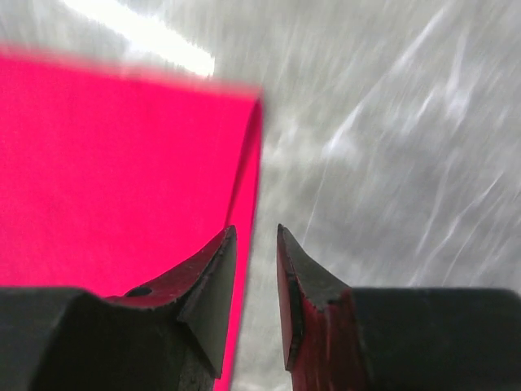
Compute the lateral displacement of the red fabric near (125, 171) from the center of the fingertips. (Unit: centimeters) Left: 8.2 centimeters
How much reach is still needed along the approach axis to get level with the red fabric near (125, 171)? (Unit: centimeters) 5.4 centimeters
